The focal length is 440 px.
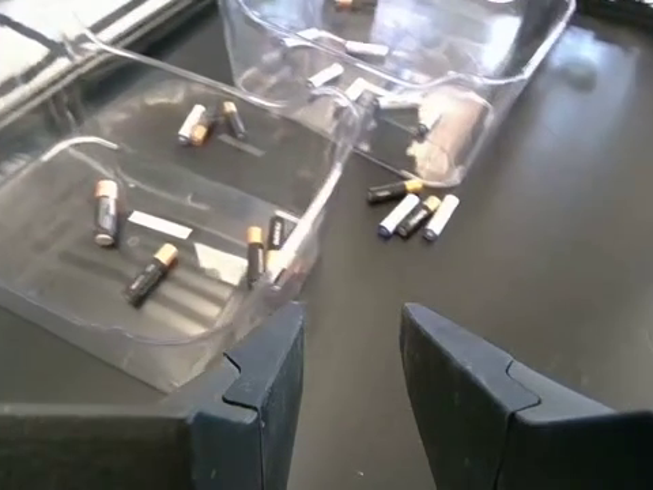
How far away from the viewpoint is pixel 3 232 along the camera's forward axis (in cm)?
29.6

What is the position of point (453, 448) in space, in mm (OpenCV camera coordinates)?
(22, 35, 75)

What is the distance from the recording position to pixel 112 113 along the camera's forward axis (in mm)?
380

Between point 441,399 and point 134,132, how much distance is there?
1.192ft

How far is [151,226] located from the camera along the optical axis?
310 millimetres

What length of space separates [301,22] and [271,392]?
0.502 m

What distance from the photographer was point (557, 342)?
0.939ft

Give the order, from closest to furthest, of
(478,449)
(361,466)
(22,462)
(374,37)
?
(22,462) → (478,449) → (361,466) → (374,37)

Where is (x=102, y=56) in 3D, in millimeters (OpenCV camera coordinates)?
(-208, -175, 401)

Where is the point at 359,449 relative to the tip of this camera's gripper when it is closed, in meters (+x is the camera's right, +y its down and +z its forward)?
(0.011, 0.090, 0.125)

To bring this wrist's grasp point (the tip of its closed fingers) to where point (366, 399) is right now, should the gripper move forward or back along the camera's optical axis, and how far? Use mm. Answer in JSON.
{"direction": "forward", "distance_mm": 142}

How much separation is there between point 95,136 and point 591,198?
0.417 metres

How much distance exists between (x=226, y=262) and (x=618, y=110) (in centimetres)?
42.5

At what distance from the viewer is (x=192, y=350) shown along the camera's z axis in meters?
0.259

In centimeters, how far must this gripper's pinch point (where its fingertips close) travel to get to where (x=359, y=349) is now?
16.7

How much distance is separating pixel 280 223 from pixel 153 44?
0.269 metres

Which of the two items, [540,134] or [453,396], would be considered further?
[540,134]

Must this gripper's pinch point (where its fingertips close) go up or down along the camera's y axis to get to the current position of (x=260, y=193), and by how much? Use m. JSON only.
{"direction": "up", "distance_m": 0.059}

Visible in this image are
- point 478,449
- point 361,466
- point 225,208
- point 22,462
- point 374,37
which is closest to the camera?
point 22,462

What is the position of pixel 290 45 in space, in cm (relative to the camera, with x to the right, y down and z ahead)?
(-3.3, -18.1, 40.0)

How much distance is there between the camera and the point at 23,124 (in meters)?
0.343

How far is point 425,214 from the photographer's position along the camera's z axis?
13.08 inches

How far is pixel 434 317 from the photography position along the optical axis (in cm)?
9.2

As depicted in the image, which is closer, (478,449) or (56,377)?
(478,449)

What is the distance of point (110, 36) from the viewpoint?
1.359 ft

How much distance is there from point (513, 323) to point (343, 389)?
0.123 m

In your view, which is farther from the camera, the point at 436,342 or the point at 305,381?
the point at 305,381
